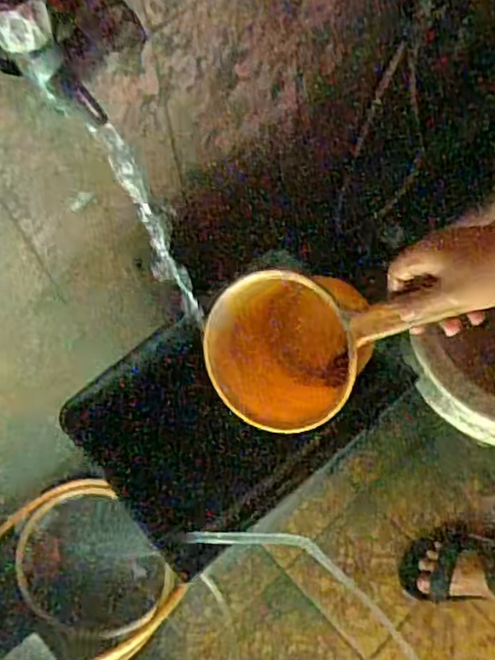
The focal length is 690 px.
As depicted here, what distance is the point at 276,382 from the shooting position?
674 mm

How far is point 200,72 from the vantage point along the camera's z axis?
73.1 cm

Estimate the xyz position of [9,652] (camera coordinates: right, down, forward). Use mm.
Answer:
(-356, 485, 1035)

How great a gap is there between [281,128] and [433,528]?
0.712 metres

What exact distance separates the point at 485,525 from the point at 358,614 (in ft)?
0.861

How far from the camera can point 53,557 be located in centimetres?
113.5

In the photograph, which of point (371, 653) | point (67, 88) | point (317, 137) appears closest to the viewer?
point (67, 88)

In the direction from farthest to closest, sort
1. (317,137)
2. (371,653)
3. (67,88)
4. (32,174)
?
(371,653) > (317,137) > (32,174) > (67,88)

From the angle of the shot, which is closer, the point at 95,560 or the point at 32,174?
the point at 32,174

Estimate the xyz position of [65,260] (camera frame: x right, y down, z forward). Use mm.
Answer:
(-206, -78, 790)

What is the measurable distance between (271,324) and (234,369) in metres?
0.061

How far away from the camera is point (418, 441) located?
3.818 ft

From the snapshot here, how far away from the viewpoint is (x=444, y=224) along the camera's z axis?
0.962 m

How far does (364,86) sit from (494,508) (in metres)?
0.727

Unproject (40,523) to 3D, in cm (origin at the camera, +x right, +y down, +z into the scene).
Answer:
(-34.1, 32.1, 114.3)

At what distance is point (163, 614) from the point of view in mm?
1105

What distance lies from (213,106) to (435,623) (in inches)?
34.05

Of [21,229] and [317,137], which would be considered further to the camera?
[317,137]

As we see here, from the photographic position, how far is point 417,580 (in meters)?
1.123

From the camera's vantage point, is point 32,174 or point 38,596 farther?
point 38,596

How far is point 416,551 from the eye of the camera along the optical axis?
3.734 feet

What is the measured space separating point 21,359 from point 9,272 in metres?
0.154

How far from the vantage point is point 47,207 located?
70.6 cm
